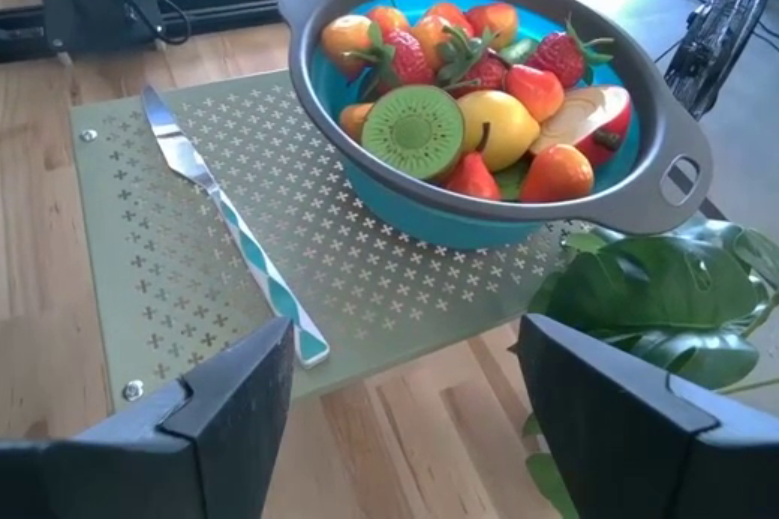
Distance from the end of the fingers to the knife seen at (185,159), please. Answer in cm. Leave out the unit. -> 23.3
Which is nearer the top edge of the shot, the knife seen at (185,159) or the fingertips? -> the knife seen at (185,159)
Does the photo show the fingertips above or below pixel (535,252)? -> below
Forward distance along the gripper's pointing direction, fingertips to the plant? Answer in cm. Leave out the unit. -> 9.5
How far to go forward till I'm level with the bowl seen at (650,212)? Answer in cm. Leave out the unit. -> 10.4
